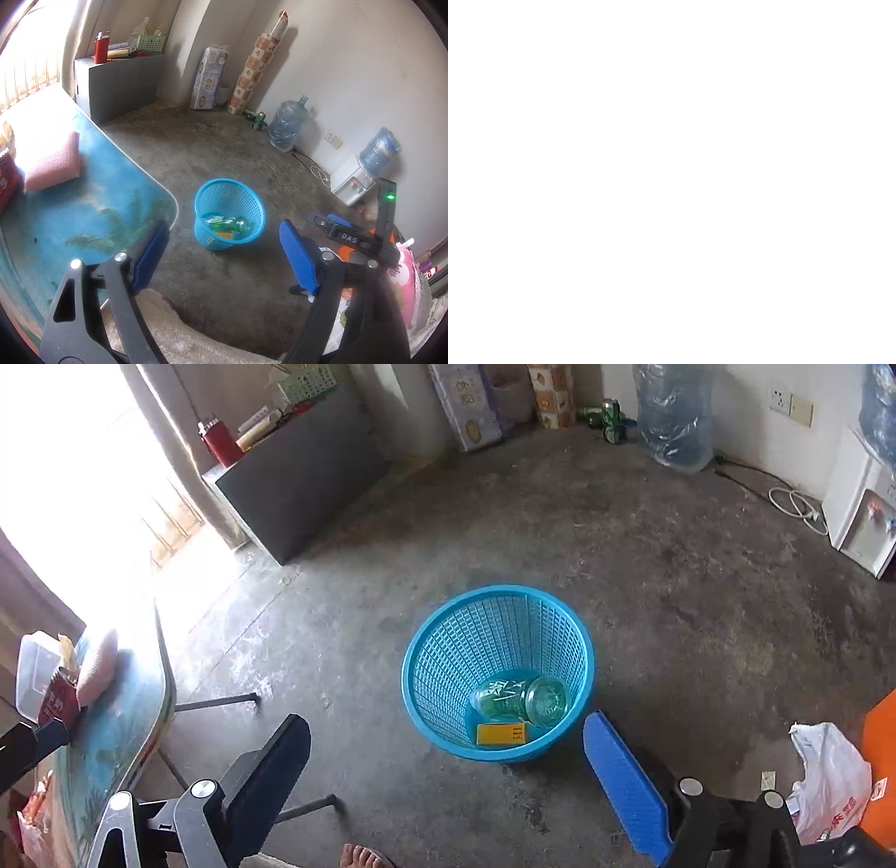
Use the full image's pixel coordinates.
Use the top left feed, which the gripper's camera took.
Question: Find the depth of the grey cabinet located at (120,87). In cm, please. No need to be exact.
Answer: About 80 cm.

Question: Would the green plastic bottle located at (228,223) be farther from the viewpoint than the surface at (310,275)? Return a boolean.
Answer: True

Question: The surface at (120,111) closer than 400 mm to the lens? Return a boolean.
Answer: False

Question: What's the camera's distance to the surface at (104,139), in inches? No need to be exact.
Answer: I'd estimate 9 in.

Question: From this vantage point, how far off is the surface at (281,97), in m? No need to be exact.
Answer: Depth: 1.37 m.

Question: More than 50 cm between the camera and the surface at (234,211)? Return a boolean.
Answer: True

